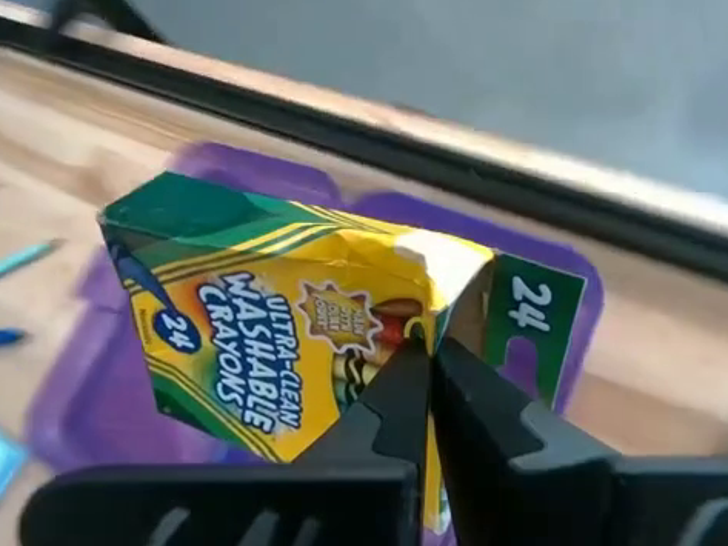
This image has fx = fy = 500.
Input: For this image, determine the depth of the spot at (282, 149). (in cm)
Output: 31.8 cm.
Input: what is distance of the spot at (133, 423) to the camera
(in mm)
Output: 294 mm.
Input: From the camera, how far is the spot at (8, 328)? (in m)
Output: 0.339 m.
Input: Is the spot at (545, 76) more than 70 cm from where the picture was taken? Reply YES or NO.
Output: NO.
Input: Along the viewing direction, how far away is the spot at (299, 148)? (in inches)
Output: 12.3 in.
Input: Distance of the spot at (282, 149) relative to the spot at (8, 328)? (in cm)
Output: 22.0 cm.
